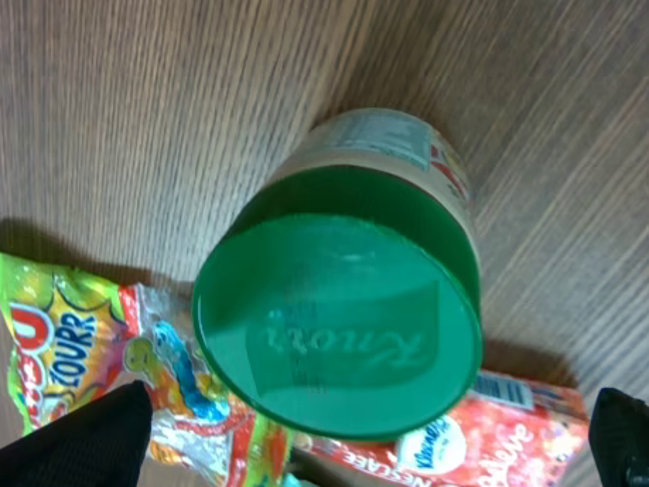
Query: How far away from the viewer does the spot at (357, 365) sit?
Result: 0.102 meters.
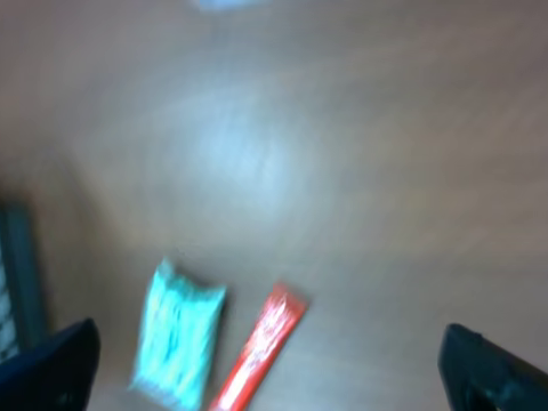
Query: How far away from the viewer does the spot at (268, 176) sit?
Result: 0.312 meters.
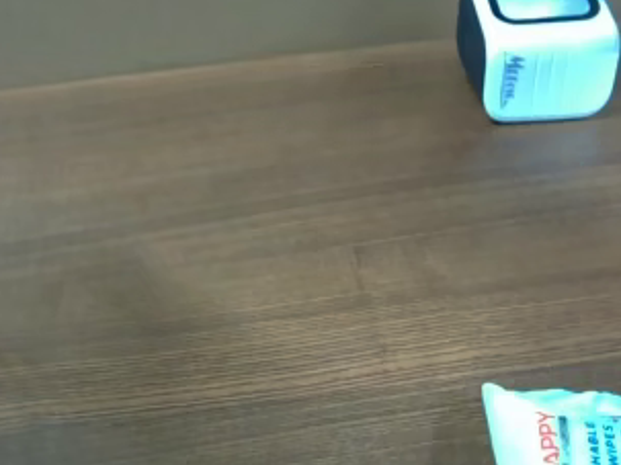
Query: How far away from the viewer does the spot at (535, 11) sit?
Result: 0.475 meters.
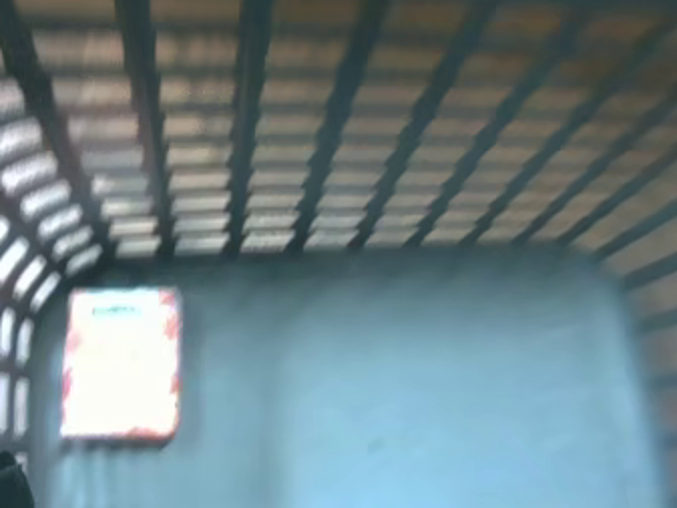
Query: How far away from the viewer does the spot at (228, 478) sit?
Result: 0.344 meters.
